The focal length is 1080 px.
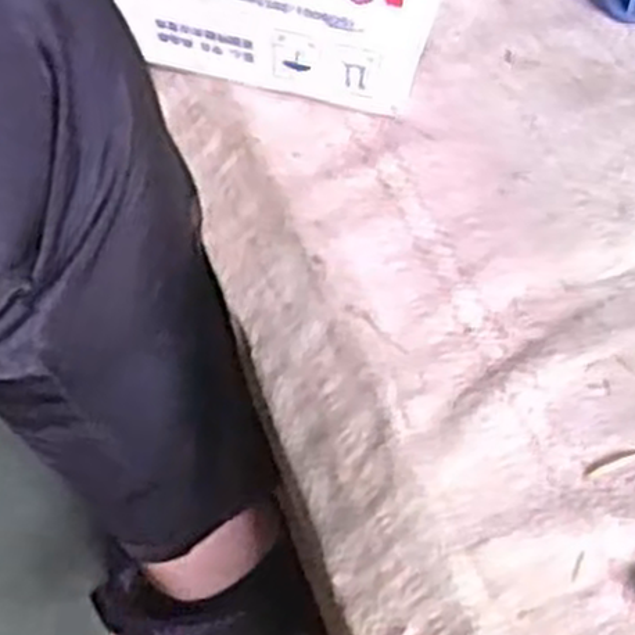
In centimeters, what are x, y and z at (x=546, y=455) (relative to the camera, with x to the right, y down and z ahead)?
(7.7, 4.6, 36.4)

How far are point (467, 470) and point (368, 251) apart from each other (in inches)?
3.95

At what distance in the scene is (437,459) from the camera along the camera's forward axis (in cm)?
35.7

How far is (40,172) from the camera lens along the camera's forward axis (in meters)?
0.34

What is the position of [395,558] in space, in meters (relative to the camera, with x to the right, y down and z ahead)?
(0.025, 0.074, 0.345)

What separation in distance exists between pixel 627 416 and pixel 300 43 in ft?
0.65

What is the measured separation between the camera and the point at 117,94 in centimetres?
35.5

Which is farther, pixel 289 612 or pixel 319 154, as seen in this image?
pixel 289 612

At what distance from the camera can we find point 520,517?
0.35 m

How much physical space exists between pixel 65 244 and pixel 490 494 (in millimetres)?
160

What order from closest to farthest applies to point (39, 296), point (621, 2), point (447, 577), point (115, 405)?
point (447, 577) < point (39, 296) < point (115, 405) < point (621, 2)

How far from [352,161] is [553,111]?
3.69 inches

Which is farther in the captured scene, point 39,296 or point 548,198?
point 548,198

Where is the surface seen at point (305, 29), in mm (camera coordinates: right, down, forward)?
(-5, -117, 434)

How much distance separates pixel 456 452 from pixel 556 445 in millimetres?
35

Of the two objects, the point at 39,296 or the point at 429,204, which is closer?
the point at 39,296

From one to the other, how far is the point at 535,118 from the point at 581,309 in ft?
0.33

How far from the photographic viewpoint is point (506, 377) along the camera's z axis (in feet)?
1.25

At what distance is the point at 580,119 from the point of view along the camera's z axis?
1.503 feet

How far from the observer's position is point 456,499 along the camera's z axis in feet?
1.15

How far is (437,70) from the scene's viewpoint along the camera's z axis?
1.566 ft

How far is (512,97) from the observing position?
469mm

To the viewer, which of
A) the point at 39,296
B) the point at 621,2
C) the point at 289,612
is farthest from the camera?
the point at 289,612
